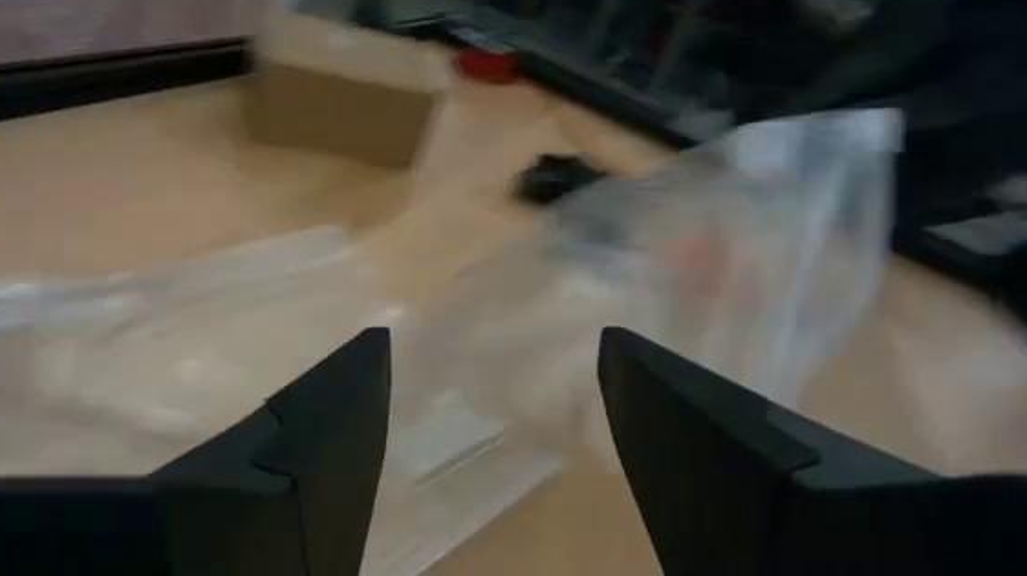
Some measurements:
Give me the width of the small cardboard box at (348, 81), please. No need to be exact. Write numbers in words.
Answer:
One hundred two millimetres.
